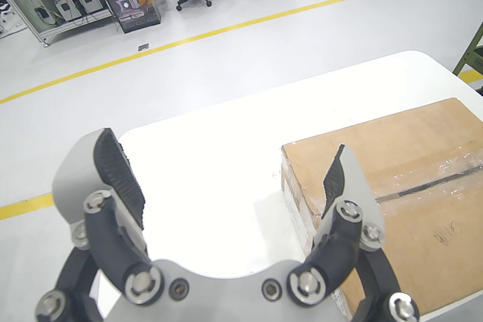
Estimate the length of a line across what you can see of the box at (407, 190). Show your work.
True span ≈ 24.8 cm
Edge pixels: (387, 116), (440, 307)
Span in pixels = √((440 - 387)² + (307 - 116)²) = 198 px
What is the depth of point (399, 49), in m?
1.633
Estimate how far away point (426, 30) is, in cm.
174.0
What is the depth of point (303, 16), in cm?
215.9
